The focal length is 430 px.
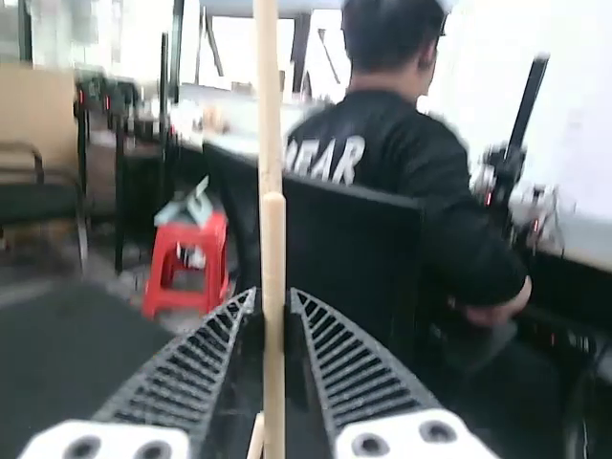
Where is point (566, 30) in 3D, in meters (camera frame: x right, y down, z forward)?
(0.740, -0.540, 1.206)

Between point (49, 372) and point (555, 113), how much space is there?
1.369 m

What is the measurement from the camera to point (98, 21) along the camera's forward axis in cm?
199.5

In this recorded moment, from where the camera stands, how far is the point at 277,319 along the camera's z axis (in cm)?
13.2

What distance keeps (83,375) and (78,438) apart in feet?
1.404

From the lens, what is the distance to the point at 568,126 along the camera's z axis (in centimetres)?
124.5

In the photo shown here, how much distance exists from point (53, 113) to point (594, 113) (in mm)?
1822

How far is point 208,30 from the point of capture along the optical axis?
1.929 metres

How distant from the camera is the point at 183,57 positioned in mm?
1953

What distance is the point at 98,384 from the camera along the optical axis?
1.406 ft

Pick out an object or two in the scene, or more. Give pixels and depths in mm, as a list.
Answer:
- dark chair [38,203]: 1444 mm
- red stool [186,261]: 1694 mm

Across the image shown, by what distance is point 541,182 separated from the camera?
130.9 cm

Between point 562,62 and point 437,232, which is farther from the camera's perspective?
point 562,62

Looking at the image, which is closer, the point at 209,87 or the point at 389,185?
the point at 389,185

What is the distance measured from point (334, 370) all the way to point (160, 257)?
1.485m

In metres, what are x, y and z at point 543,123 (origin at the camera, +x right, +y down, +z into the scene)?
(0.714, -0.295, 1.282)

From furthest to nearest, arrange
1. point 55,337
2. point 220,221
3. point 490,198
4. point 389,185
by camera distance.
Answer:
point 220,221 > point 490,198 > point 389,185 > point 55,337

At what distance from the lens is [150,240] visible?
6.021 ft
